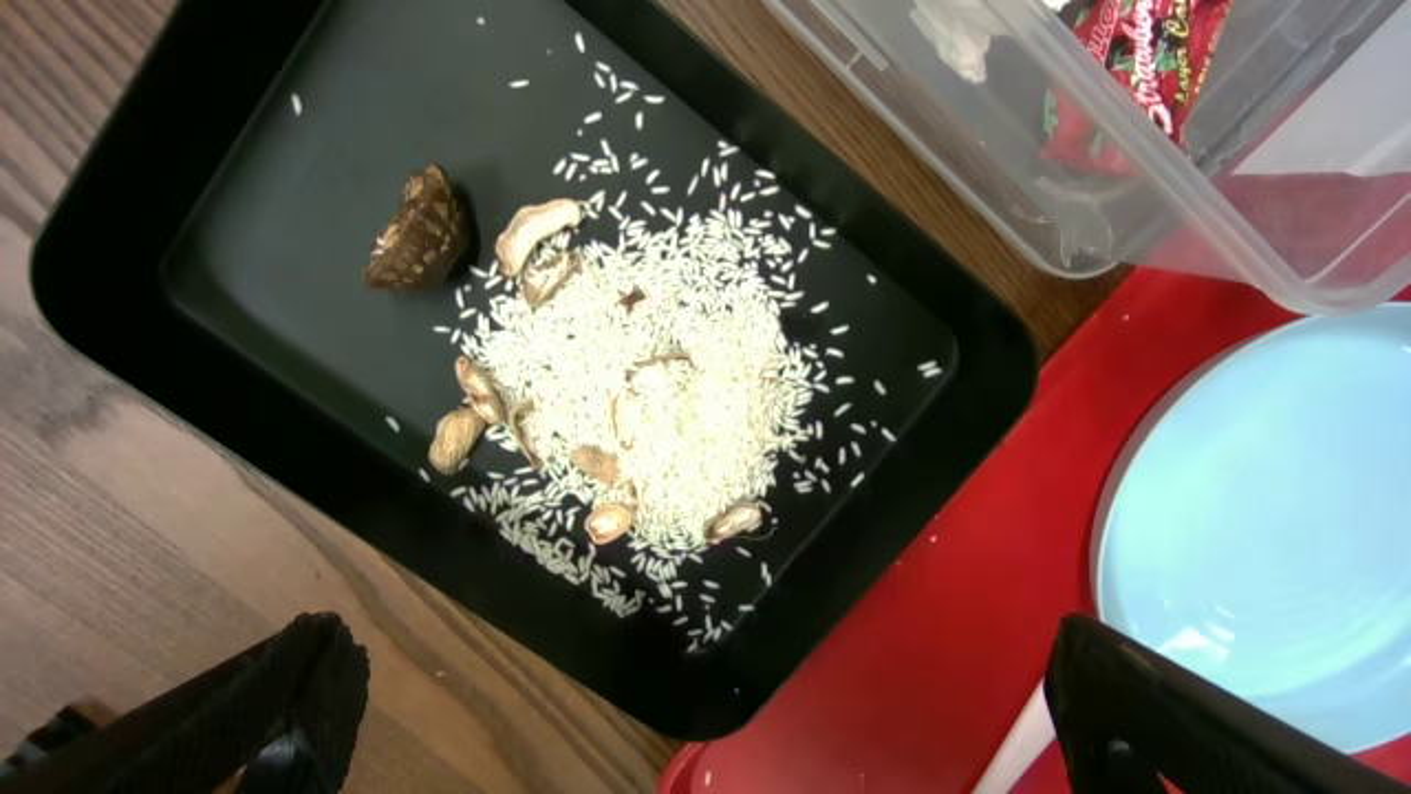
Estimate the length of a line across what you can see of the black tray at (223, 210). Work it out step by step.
Real size ≈ 27.4 cm
Edge pixels: (159, 40), (911, 537)
Size in the image = √((911 - 159)² + (537 - 40)²) = 901 px
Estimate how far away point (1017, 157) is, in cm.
24.3
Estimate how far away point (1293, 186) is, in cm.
20.4
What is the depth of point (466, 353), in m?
0.256
